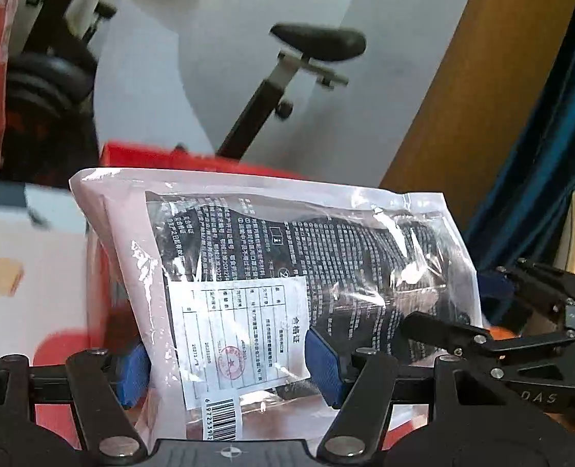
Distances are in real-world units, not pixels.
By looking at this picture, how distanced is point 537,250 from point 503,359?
758 mm

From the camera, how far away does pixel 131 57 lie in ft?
2.718

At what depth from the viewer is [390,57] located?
0.936 m

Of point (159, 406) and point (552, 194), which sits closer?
point (159, 406)

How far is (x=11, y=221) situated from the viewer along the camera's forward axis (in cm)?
37.7

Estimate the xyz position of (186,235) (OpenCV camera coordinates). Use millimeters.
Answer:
(-42, 1, 155)

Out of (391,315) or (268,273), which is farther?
(391,315)

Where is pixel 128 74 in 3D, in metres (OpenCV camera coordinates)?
(-0.379, -0.397, 0.827)

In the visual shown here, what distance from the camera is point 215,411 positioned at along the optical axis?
13.7 centimetres

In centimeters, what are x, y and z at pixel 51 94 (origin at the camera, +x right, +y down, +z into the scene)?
(-54.8, -34.0, 74.3)

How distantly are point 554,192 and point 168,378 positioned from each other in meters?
0.996

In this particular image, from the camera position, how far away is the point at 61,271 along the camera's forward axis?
0.354m

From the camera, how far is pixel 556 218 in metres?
0.724

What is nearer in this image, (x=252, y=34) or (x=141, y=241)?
(x=141, y=241)

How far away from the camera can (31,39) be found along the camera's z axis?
66.3 cm

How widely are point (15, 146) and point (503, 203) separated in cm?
132.7

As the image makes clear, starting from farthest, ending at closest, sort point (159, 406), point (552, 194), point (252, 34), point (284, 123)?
point (284, 123) → point (252, 34) → point (552, 194) → point (159, 406)

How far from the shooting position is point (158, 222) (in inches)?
6.00

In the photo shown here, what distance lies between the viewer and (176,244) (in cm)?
15.2

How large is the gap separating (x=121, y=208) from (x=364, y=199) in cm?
13.5

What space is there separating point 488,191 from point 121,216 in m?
1.037

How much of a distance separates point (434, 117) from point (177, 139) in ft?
2.063

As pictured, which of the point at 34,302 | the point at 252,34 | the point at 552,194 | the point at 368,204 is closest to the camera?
the point at 368,204
